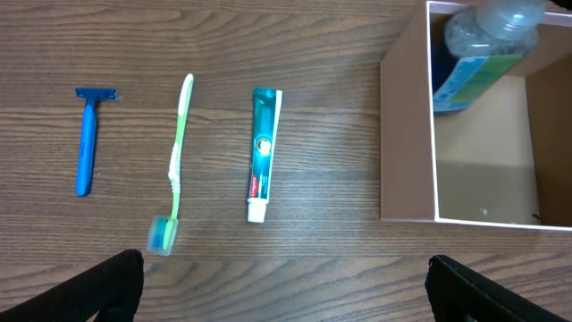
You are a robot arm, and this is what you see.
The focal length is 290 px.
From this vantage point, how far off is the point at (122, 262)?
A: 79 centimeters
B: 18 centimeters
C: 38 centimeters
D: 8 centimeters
D: 8 centimeters
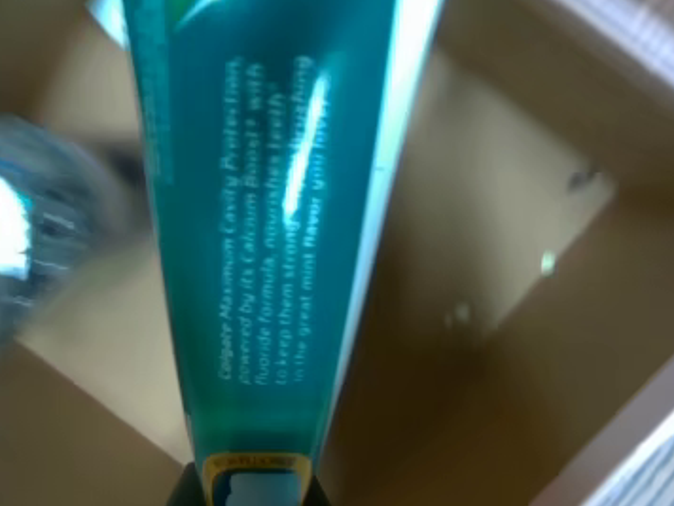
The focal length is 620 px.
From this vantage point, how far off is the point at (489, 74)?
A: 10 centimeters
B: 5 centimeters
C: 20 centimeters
C: 20 centimeters
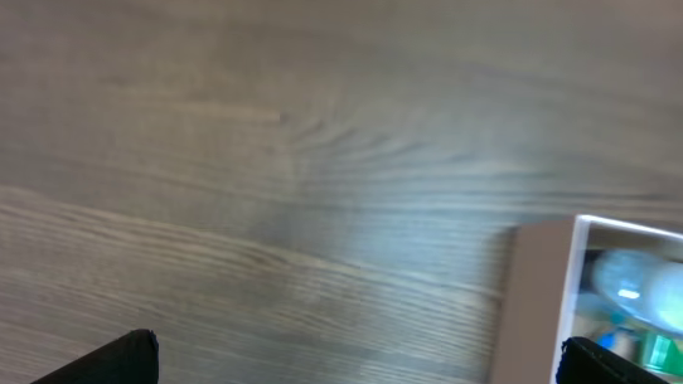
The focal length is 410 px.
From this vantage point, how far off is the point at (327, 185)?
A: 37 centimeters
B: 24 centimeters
A: 37 centimeters
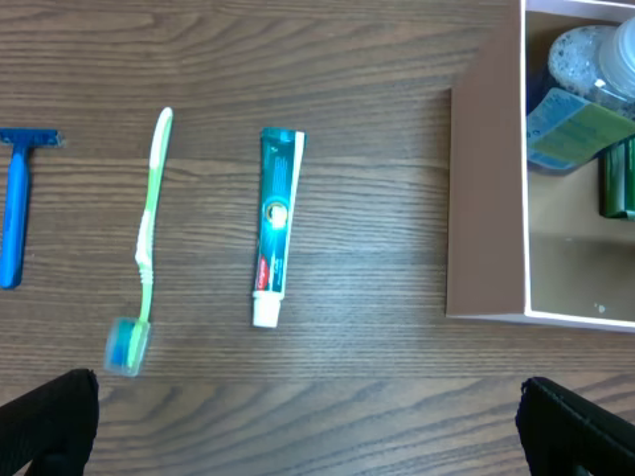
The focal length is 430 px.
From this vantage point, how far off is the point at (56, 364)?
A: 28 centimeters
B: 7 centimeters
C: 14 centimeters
A: 28 centimeters
